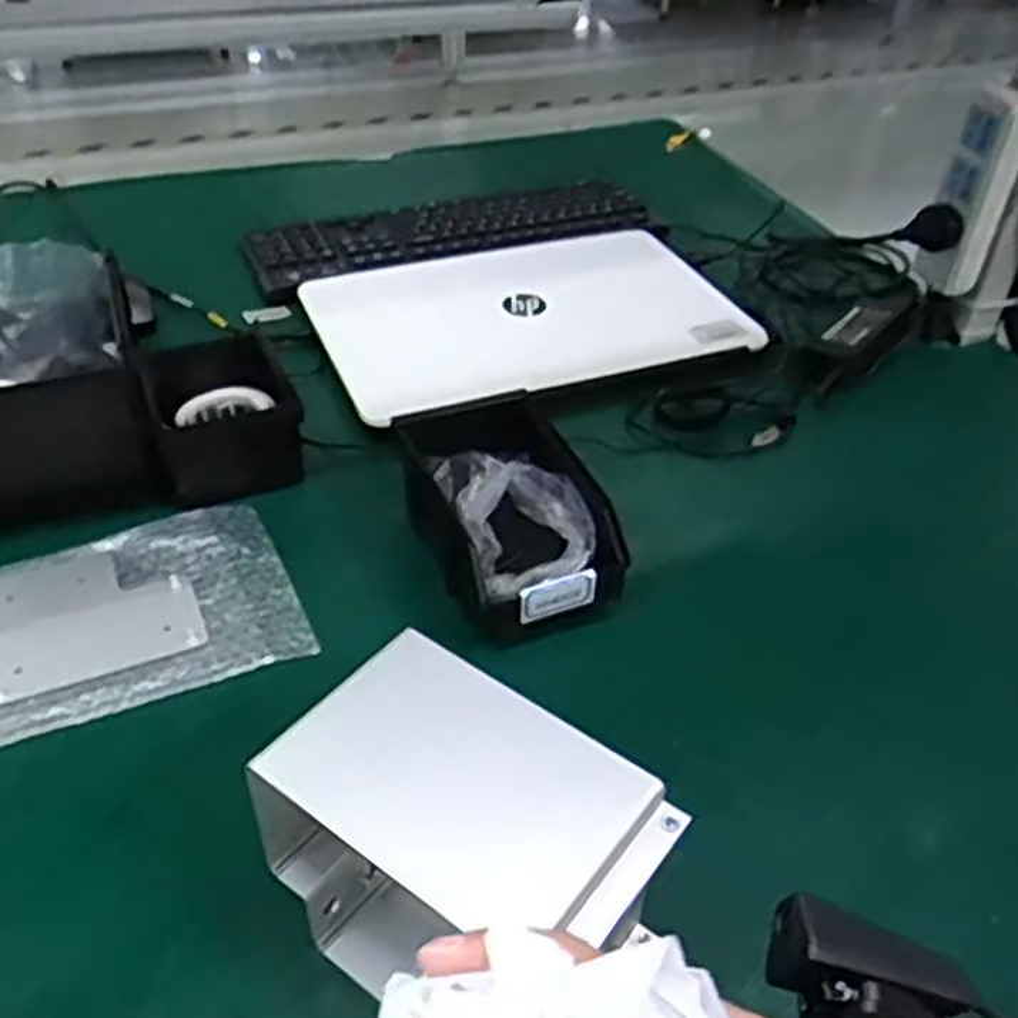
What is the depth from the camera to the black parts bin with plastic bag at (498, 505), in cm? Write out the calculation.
Edge pixels: (449, 407), (570, 626)
Real size parallel to the image plane: about 17.5 cm
Apparent size = sqrt((570 - 449)^2 + (626 - 407)^2) = 250 px
Focal length: about 1020 px
Depth = focal length * real size / apparent size = 1020 * 17.5 / 250 = 71.4 cm
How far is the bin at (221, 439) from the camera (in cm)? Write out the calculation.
Edge pixels: (208, 341), (244, 497)
Real size parallel to the image plane: about 12.3 cm
Apparent size = sqrt((244 - 208)^2 + (497 - 341)^2) = 160 px
Depth = focal length * real size / apparent size = 1020 * 12.3 / 160 = 78.4 cm
